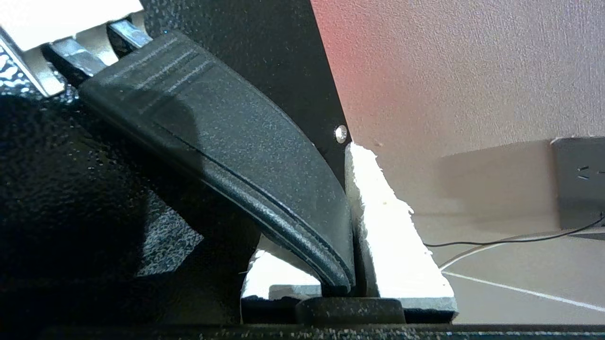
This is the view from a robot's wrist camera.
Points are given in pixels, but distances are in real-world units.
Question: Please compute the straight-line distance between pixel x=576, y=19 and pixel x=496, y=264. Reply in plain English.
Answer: Around 432 mm.

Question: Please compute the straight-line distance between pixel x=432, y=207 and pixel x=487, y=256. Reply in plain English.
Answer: Around 150 mm.

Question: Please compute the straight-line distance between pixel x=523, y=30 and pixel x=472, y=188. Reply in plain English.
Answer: Around 223 mm.

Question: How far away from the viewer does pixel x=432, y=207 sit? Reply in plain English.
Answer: About 490 mm.

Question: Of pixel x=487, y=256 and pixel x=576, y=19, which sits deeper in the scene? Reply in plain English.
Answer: Pixel x=487, y=256, by depth.

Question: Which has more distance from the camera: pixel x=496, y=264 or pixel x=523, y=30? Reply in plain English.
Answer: Pixel x=496, y=264 is further.

